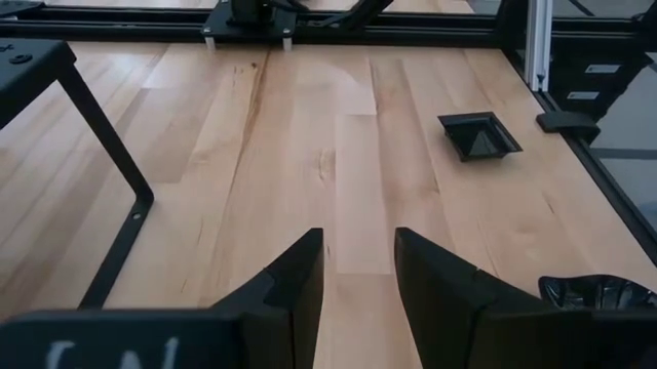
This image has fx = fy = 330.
How far am I from the square plate at (479, 135), measured at the fingertips?
Answer: About 26.6 centimetres.
